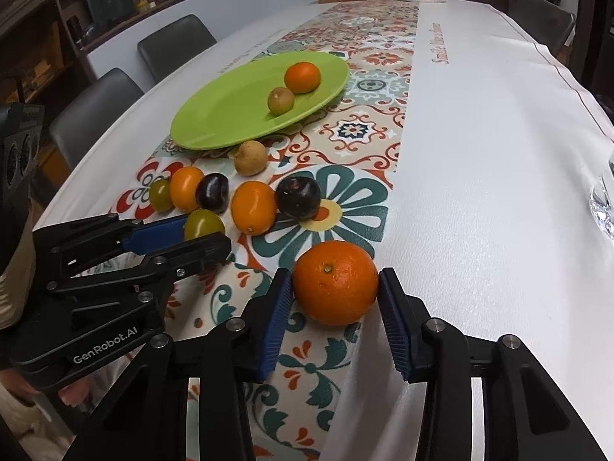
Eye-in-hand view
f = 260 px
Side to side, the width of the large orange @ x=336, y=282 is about 37 millimeters.
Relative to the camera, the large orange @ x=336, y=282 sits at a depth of 103 millimeters.
